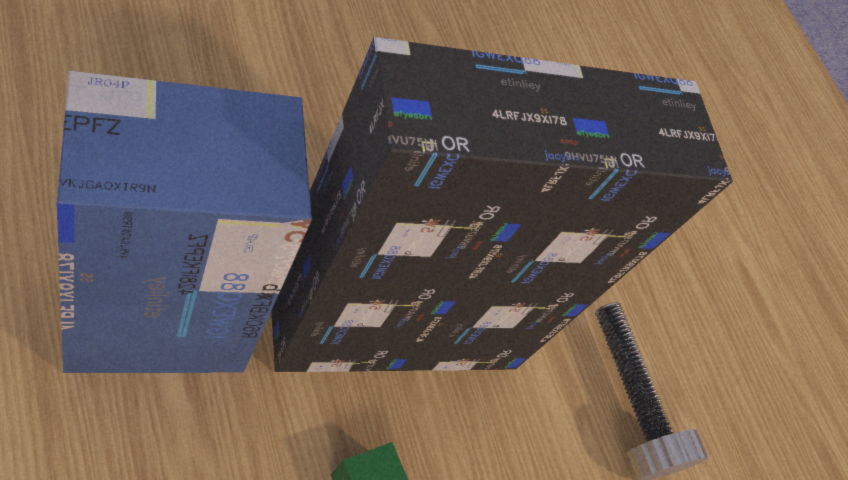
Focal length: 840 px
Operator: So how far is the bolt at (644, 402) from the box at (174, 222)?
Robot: 34.3 cm
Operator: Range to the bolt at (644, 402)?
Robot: 55.1 cm
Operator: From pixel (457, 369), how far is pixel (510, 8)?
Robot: 36.0 cm
